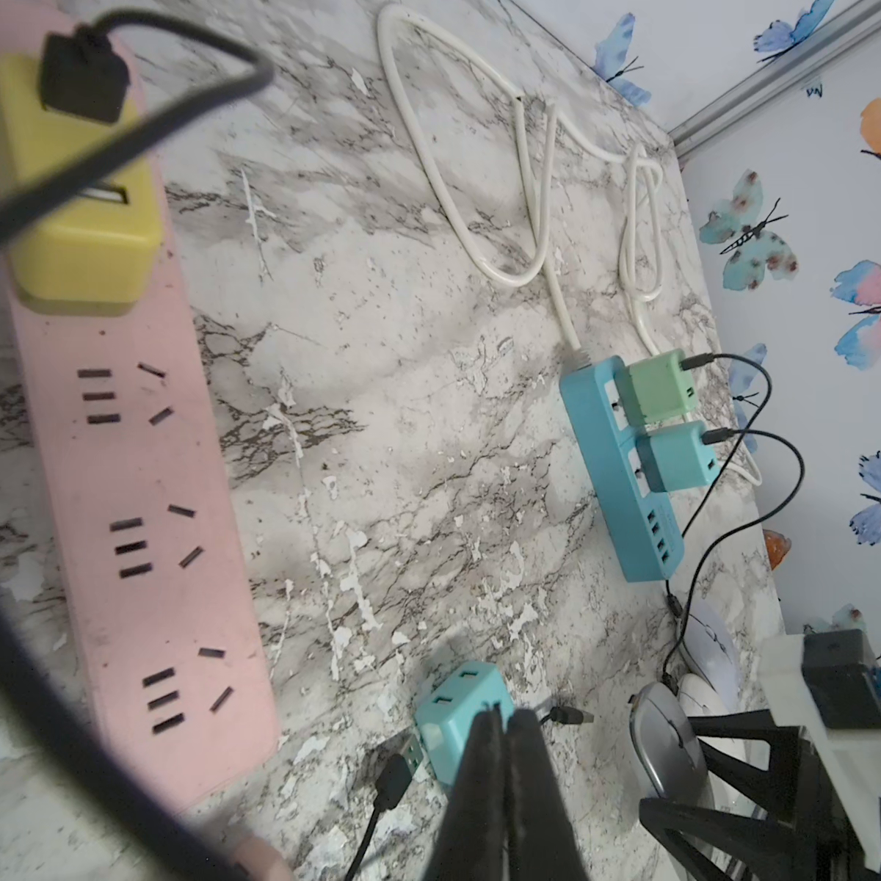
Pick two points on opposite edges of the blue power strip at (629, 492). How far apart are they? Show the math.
Physical size ≈ 15.6 cm
Opposite edges: (588, 367), (659, 579)
Size in the image = √((659 − 588)² + (579 − 367)²) = 224 px
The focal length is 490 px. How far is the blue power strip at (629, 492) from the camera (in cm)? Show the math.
Depth = focal length × physical size / size in the image = 490 × 15.6 / 224 = 34.1 cm
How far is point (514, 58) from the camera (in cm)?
40.1
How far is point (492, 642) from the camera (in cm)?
27.0
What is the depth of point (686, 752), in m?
0.294
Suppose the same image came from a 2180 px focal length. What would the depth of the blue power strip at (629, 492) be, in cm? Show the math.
Depth = focal length × physical size / size in the image = 2180 × 15.6 / 224 = 151.8 cm
